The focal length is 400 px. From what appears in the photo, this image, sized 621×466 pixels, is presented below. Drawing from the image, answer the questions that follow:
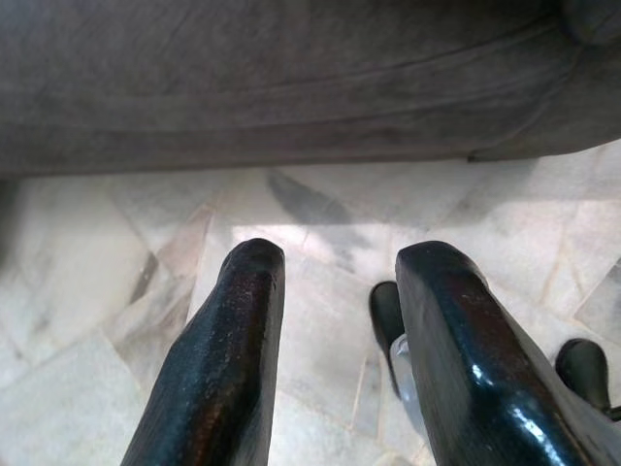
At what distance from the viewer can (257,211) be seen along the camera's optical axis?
69.2 centimetres

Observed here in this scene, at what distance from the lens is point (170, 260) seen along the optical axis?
2.315ft

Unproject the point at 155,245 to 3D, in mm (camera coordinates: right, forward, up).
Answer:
(-287, 714, -28)

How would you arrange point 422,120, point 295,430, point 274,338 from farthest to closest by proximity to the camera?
point 295,430
point 422,120
point 274,338

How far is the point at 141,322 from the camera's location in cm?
70.5

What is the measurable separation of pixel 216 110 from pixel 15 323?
2.260 ft

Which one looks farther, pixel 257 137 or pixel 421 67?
pixel 257 137

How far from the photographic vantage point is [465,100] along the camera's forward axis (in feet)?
0.905

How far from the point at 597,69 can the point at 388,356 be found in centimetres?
48.3

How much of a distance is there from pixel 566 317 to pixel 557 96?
44.6 centimetres

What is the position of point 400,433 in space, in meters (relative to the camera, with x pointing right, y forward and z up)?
(0.138, 0.623, -0.325)

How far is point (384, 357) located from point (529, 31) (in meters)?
0.523

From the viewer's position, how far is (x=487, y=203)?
646 mm

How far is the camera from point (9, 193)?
0.814 metres

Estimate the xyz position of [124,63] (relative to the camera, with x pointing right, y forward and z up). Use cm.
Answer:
(-13.1, 27.1, 11.5)

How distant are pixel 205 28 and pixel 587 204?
25.13 inches

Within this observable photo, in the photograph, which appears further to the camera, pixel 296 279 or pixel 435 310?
pixel 296 279

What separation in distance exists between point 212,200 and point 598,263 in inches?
25.31

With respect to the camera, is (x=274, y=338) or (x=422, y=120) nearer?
(x=274, y=338)

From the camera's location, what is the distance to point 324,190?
68.1cm

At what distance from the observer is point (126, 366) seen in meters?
0.703

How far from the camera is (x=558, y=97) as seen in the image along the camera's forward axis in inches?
12.51

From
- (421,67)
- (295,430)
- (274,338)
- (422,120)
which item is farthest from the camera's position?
(295,430)
